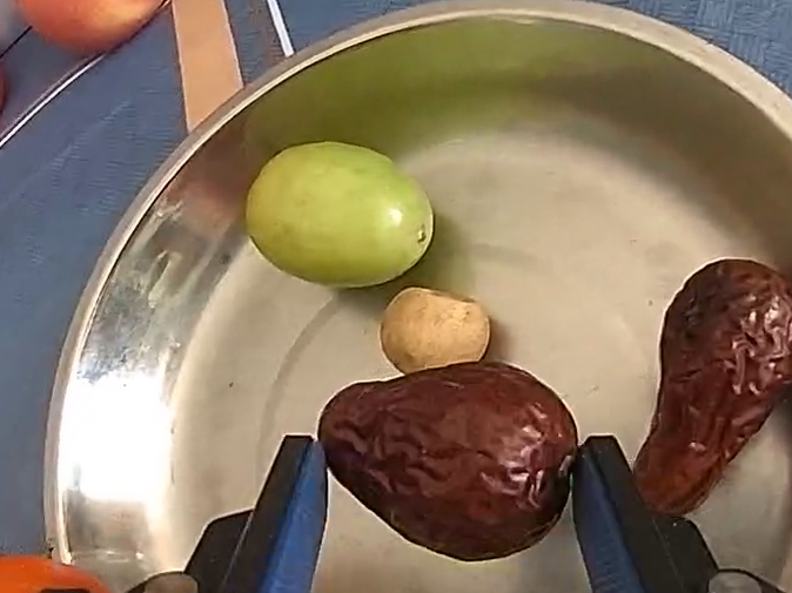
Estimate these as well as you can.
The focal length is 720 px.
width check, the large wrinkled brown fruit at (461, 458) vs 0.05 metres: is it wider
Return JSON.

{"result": false}

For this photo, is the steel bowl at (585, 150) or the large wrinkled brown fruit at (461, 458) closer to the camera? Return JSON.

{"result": "large wrinkled brown fruit"}

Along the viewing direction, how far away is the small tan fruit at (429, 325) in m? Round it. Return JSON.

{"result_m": 0.17}

